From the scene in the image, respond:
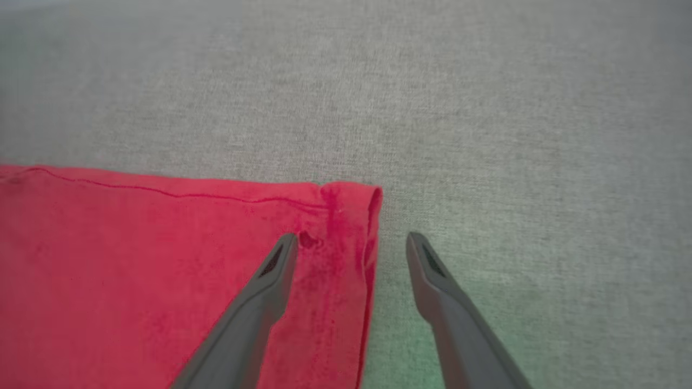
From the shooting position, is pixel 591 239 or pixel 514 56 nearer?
pixel 591 239

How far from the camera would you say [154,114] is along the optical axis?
0.16 meters

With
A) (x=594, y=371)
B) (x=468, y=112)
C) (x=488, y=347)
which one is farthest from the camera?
(x=468, y=112)

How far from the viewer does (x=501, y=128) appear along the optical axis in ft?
0.47

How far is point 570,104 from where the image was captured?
14.5cm

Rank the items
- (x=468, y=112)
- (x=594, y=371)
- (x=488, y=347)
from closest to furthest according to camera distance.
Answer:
(x=488, y=347)
(x=594, y=371)
(x=468, y=112)

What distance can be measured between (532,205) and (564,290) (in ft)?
0.13

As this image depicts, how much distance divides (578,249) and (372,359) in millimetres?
105

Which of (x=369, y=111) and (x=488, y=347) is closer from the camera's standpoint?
(x=488, y=347)

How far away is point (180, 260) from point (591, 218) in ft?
0.64

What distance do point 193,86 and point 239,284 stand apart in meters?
0.13

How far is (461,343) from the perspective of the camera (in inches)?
2.49

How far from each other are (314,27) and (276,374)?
20.2 centimetres

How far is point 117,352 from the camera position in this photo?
0.12 metres

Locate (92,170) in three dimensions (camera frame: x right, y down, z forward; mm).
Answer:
(-147, -14, 150)

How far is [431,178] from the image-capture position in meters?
0.14

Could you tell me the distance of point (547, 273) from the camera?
117 mm

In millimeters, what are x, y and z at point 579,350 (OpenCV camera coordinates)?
(97, 65, 107)

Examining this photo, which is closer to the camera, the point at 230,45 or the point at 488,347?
the point at 488,347

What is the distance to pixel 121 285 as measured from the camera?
0.408ft

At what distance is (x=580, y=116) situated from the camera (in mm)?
142

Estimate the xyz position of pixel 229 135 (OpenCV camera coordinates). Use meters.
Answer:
(-0.066, -0.034, 0.152)
